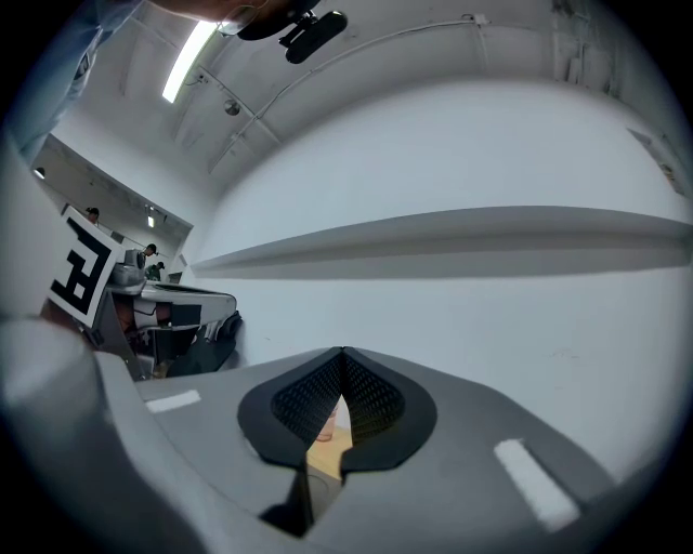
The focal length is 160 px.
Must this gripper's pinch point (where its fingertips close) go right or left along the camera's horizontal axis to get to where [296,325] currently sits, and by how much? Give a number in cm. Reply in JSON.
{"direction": "left", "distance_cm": 25.2}

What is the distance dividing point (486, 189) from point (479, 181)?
0.047 metres

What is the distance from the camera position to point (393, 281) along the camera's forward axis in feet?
2.050

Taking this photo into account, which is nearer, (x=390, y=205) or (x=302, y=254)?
(x=390, y=205)

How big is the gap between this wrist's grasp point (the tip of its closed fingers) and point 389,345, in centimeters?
51.1

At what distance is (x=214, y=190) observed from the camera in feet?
7.834

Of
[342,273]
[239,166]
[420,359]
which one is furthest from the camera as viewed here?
[239,166]

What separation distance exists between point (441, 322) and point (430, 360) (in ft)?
0.430

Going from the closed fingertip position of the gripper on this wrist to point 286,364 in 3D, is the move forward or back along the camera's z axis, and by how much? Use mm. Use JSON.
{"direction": "back", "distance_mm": 22}

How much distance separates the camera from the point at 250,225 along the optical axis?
109.0 cm

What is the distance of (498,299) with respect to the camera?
425 mm

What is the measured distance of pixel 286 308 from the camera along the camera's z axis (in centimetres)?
84.6

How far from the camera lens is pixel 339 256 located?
795mm

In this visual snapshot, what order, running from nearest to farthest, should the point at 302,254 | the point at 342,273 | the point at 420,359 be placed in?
1. the point at 420,359
2. the point at 342,273
3. the point at 302,254

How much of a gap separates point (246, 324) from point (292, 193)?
0.921m

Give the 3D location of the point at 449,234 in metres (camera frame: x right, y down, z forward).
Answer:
(0.382, -0.146, 0.547)

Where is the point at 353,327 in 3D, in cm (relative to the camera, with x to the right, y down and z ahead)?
(2.3, 21.7, 63.5)

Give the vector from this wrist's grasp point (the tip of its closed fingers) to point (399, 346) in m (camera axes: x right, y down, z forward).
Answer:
(0.186, 0.205, 0.424)

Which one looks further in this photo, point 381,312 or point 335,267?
point 335,267

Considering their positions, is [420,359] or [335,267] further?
[335,267]

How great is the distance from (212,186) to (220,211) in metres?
1.099

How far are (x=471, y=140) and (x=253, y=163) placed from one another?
107.11 inches

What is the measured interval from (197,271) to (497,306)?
3.414 meters

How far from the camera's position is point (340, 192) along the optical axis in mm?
716

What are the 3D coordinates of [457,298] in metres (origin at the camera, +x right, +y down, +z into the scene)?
(0.374, 0.085, 0.494)

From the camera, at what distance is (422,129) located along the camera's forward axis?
0.631 m

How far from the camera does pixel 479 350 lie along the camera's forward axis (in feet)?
1.333
